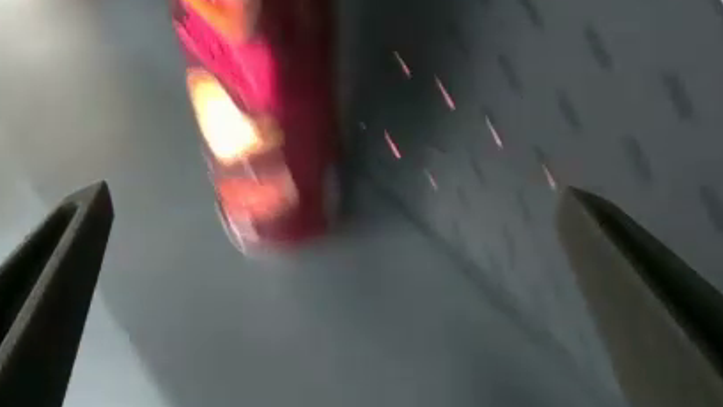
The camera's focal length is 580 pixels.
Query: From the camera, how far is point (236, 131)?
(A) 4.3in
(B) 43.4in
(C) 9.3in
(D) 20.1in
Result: (C) 9.3in
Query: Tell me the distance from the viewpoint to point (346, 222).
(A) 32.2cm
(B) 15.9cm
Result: (A) 32.2cm
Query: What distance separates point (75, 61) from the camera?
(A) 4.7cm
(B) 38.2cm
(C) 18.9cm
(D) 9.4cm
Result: (B) 38.2cm
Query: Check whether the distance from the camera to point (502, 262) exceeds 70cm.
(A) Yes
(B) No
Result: (B) No
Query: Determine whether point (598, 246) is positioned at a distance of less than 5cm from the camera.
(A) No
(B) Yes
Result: (A) No
